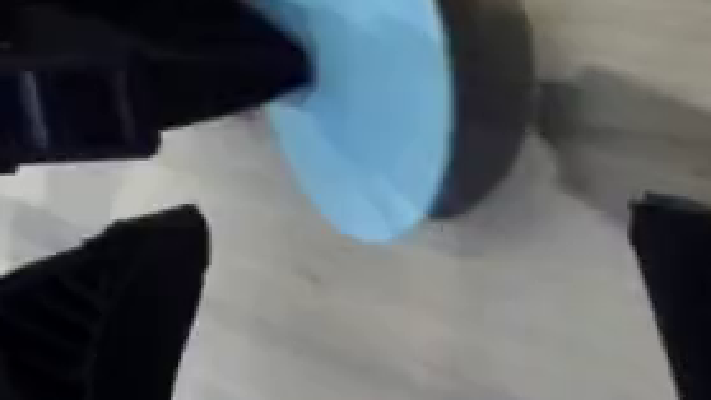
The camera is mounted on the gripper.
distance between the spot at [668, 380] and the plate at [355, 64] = 13.7 centimeters
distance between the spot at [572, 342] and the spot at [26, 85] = 18.4 centimeters
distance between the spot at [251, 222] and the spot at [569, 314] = 15.0 centimeters
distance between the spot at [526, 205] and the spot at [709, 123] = 6.7 centimeters
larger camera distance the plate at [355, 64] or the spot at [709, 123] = the plate at [355, 64]
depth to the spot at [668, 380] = 27.3 centimeters
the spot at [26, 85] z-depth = 28.1 centimeters
